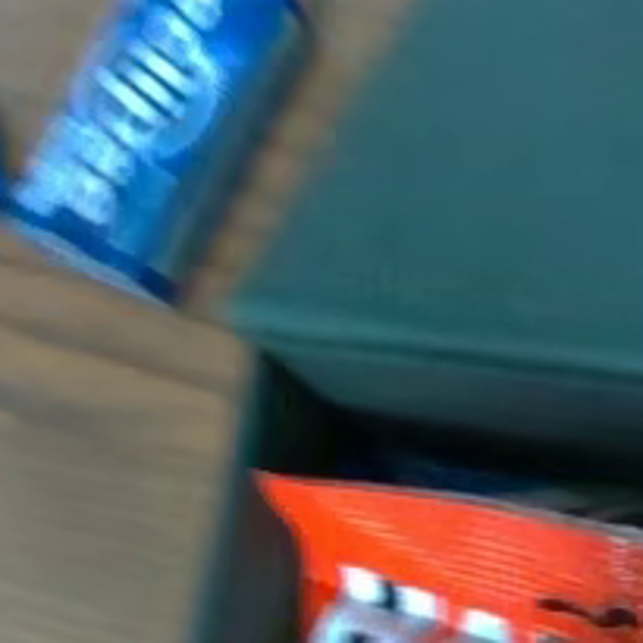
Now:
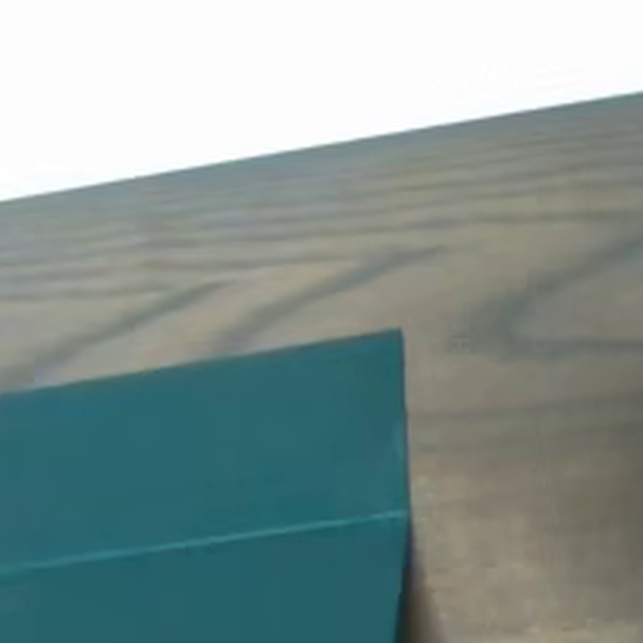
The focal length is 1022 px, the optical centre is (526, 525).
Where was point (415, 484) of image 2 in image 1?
out of view
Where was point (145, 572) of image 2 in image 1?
out of view
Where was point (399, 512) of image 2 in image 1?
out of view
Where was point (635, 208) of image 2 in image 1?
out of view
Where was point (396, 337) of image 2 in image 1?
out of view
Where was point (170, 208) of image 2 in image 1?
out of view
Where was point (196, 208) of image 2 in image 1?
out of view
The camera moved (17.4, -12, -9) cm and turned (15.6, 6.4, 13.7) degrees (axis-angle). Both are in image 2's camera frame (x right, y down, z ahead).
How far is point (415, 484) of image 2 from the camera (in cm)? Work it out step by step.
Same point in image 1: out of view, so can't triangulate
Estimated depth: about 35.9 cm
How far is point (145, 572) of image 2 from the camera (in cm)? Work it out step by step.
Same point in image 1: out of view, so can't triangulate
Estimated depth: about 35.2 cm
